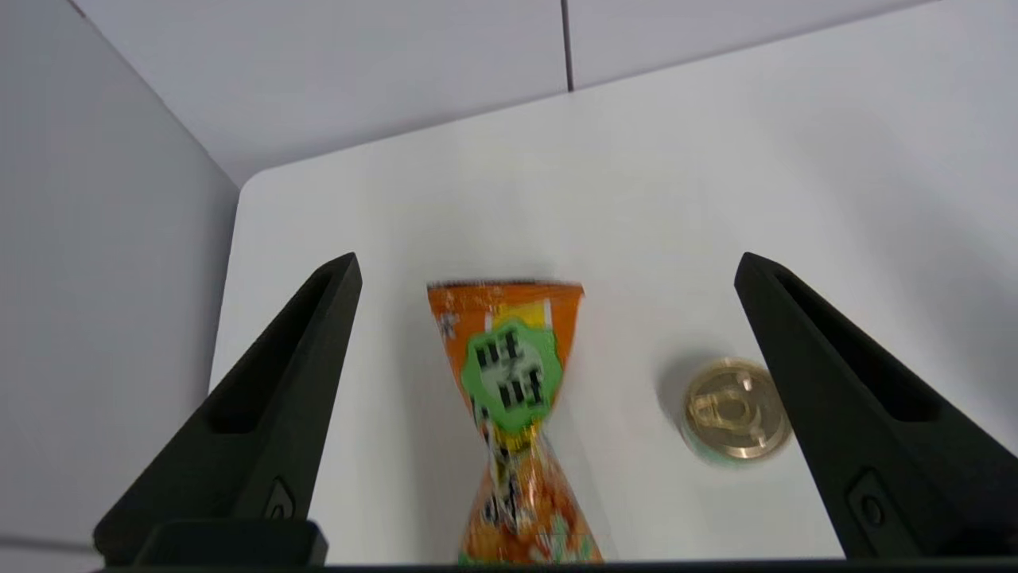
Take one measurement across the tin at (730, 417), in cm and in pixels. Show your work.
Actual size ≈ 6.2 cm
Edges: (709, 364), (748, 461)
Apparent size = √((748 - 709)² + (461 - 364)²) = 105 px
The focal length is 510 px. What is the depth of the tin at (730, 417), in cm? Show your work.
Depth = focal length × actual size / apparent size = 510 × 6.2 / 105 = 30.1 cm
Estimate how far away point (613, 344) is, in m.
0.388
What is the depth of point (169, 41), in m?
0.430
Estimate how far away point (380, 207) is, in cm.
50.1
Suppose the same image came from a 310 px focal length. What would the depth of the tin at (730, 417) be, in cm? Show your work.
Depth = focal length × actual size / apparent size = 310 × 6.2 / 105 = 18.3 cm
